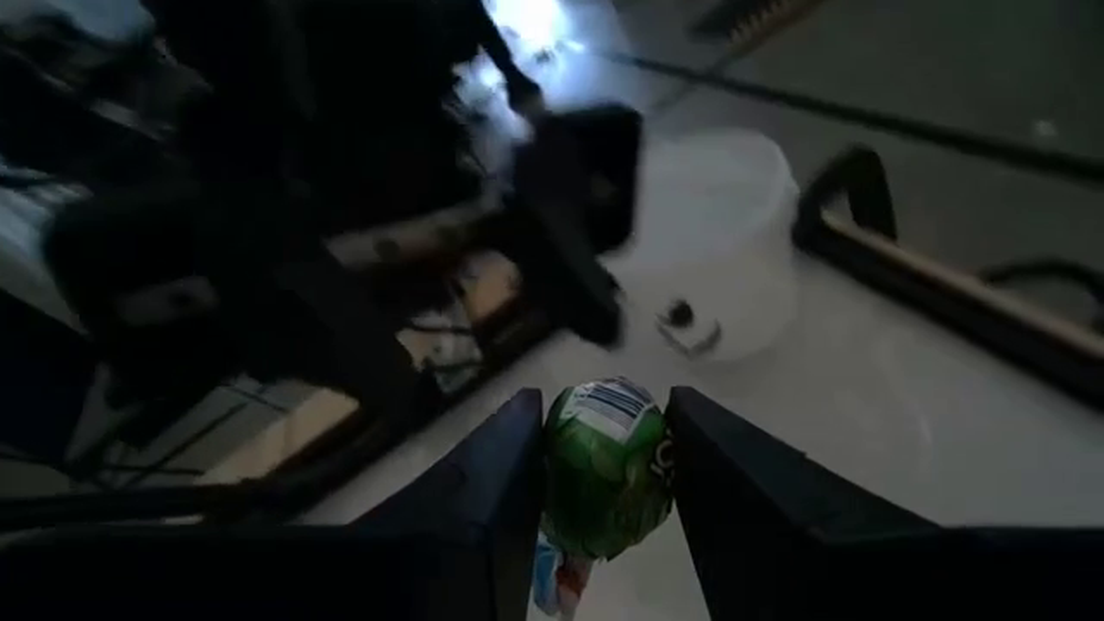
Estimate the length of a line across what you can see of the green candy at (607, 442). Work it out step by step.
True size ~ 3.1 cm
Edges: (607, 380), (607, 558)
Size in the image = 558 - 380 = 178 px
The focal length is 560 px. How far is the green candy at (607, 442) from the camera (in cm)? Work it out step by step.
Distance = focal length * true size / size in the image = 560 * 3.1 / 178 = 9.8 cm
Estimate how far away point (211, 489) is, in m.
0.503
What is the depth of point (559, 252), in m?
0.167
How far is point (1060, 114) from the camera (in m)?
1.504
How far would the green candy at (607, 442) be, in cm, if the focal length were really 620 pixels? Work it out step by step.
Distance = focal length * true size / size in the image = 620 * 3.1 / 178 = 10.8 cm
